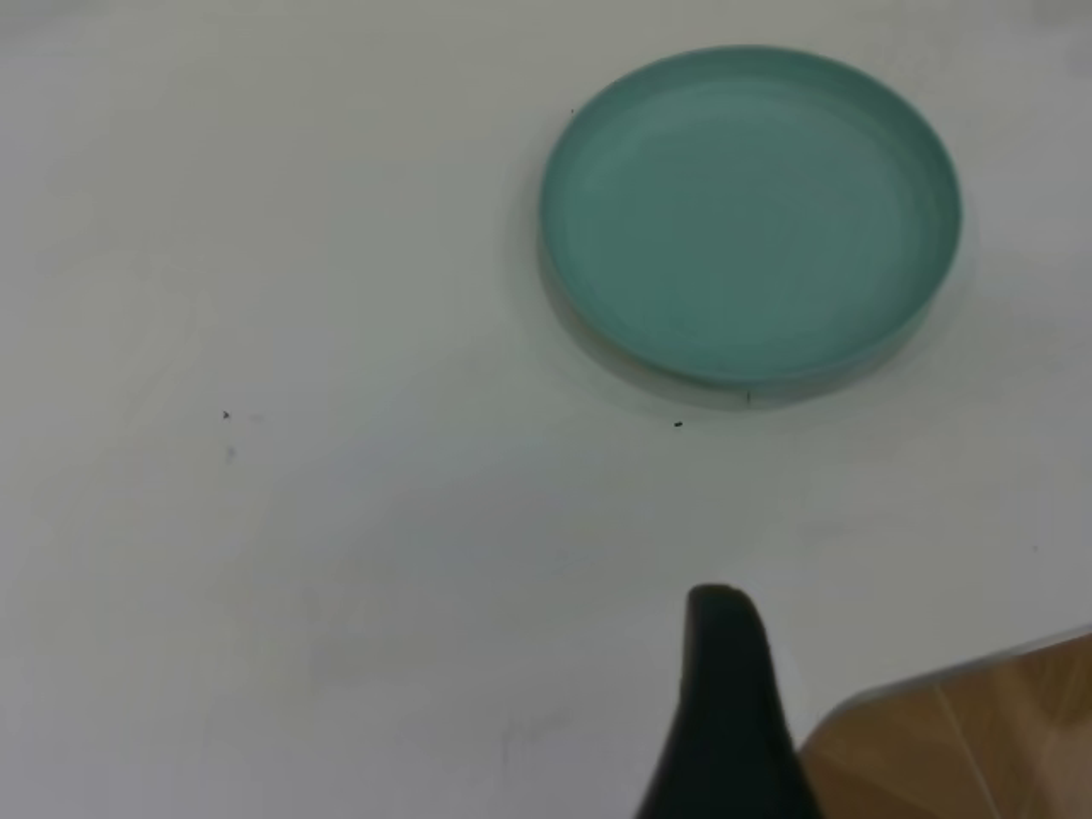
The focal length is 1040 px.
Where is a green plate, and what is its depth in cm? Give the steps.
Pixel: (748, 214)
Opposite edges: (541, 216), (959, 216)
Apparent size = 959 - 541 = 418 px
Real size: about 19.8 cm
Distance from the camera = focal length * real size / apparent size = 1040 * 19.8 / 418 = 49.3 cm
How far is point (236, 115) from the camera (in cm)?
58.7
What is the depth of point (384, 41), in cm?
60.4
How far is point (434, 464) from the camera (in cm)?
47.9
